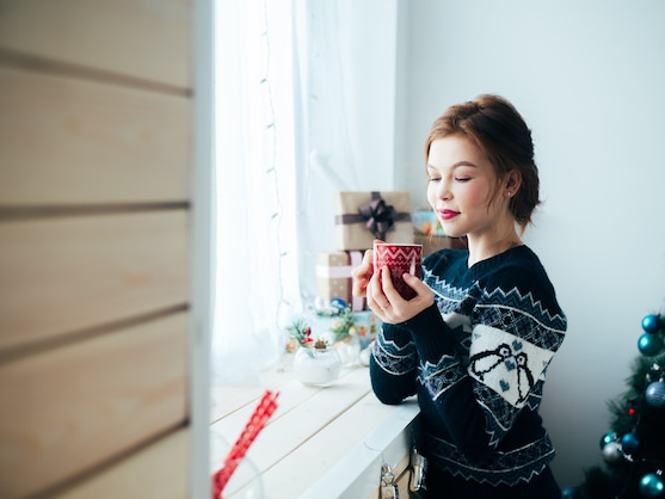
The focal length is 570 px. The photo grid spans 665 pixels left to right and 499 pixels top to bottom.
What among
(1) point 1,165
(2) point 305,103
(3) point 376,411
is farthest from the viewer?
(2) point 305,103

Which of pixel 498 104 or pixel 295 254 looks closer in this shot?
pixel 498 104

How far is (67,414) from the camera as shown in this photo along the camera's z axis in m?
0.47

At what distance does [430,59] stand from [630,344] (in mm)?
1335

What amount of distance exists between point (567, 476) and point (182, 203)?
2.10m

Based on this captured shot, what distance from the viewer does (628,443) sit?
62.4 inches

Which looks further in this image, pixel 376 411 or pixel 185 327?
pixel 376 411

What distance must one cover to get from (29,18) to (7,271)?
187 mm

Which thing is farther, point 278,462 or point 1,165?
point 278,462

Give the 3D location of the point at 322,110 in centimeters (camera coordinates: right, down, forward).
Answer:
(-3, -50, 205)

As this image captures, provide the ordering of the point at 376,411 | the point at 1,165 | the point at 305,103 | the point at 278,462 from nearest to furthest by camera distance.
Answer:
1. the point at 1,165
2. the point at 278,462
3. the point at 376,411
4. the point at 305,103

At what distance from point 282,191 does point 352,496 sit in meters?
1.05

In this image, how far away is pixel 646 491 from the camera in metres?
1.50

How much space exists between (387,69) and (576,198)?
870mm

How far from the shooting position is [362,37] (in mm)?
2239

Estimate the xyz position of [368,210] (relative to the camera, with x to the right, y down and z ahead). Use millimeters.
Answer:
(123, -132, 1947)

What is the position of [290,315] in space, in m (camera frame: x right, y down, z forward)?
(-0.14, 0.22, 1.89)

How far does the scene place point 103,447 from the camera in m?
0.50

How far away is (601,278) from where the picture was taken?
206 cm

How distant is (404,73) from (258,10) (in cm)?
82

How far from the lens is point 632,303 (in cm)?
202

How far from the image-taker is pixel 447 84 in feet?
7.53

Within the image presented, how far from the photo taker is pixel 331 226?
2.14 meters
